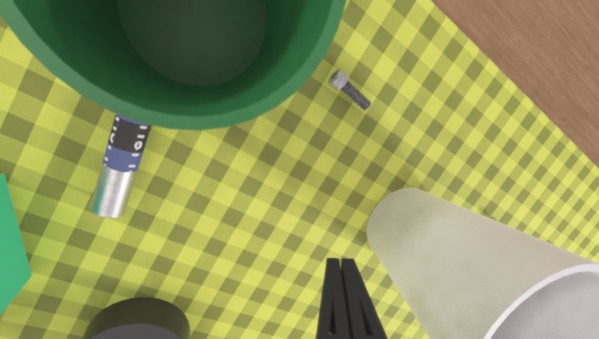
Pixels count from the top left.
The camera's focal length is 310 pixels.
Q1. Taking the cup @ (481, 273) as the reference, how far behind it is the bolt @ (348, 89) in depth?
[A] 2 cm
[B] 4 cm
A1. B

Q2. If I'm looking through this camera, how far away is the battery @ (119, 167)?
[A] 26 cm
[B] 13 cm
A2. B

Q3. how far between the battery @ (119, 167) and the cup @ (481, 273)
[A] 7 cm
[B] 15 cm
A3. B

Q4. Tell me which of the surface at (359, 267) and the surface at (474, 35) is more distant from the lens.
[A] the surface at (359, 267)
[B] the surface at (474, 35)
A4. B

